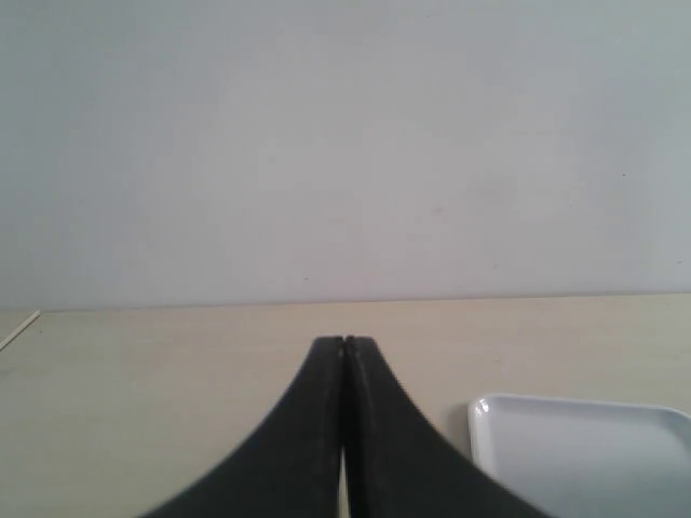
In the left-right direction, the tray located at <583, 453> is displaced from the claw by 19.2cm to the right.
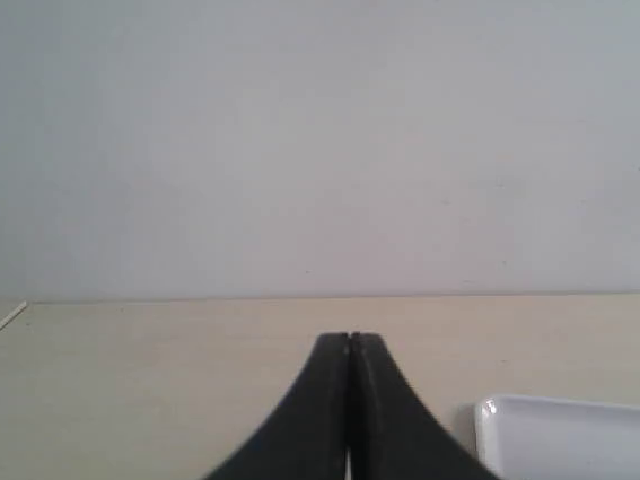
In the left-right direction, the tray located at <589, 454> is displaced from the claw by 18.7cm to the right.
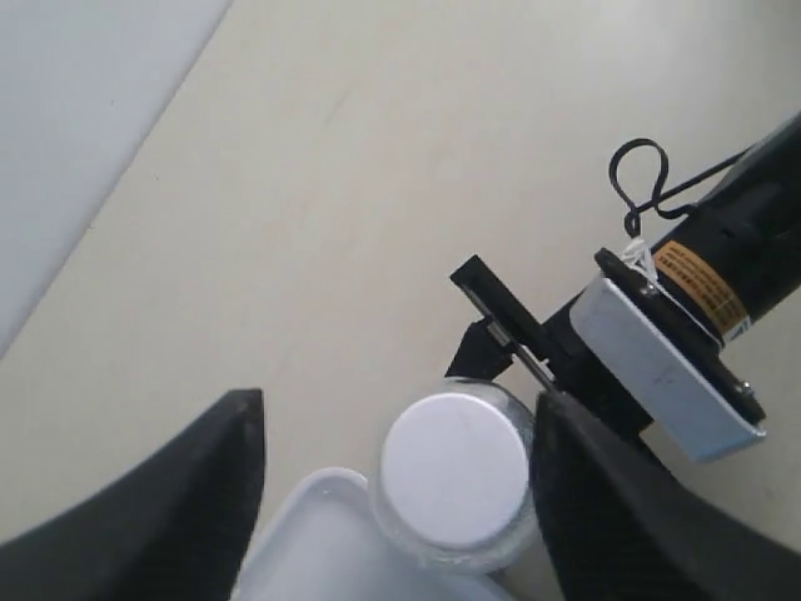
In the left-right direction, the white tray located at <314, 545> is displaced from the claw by 5.2cm to the left.
